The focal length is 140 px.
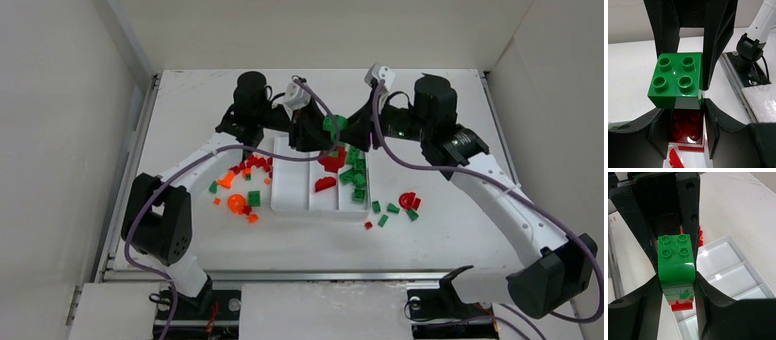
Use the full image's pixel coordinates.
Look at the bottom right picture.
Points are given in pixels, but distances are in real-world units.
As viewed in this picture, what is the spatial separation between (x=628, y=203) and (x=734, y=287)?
0.380 metres

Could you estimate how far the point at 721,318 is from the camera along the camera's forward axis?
0.166 feet

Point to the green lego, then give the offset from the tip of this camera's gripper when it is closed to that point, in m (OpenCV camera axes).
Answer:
(676, 261), offset (0.000, -0.015, -0.026)

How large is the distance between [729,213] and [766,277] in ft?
0.918

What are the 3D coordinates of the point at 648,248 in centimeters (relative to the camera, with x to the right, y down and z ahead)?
(-5.0, -0.9, 15.7)

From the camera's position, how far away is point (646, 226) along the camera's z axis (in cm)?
15.0

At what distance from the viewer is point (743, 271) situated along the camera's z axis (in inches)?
17.43

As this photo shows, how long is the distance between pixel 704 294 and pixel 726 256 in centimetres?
40.6

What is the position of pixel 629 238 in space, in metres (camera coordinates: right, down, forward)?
(-0.263, -0.075, 0.567)

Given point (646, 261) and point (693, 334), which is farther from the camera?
point (646, 261)

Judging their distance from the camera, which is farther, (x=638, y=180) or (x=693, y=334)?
(x=693, y=334)

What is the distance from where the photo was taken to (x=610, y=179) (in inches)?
7.42

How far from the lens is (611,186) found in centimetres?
19.7

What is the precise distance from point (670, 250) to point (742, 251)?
1.165 ft

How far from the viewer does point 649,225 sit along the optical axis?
0.551 ft

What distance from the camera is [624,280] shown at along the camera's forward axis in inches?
18.97

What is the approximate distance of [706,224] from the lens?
55.4cm

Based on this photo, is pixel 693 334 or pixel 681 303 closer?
pixel 681 303
